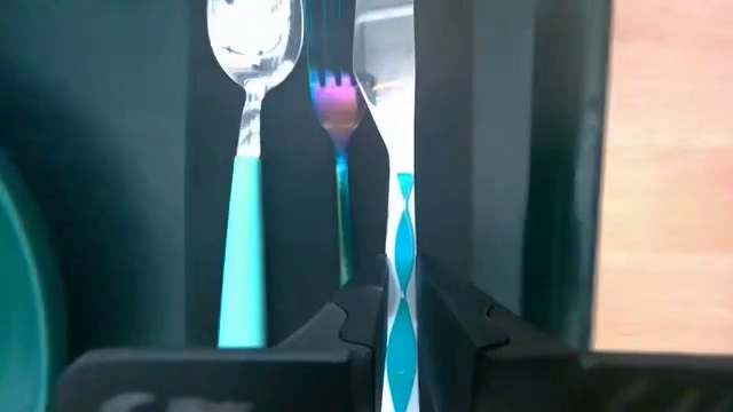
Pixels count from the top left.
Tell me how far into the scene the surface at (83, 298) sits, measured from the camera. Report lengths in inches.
roughly 6.3 in

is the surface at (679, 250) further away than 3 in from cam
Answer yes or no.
yes

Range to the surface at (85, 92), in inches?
roughly 6.1 in

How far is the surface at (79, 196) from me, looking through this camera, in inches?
roughly 6.2 in

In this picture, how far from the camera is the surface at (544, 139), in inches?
roughly 5.7 in

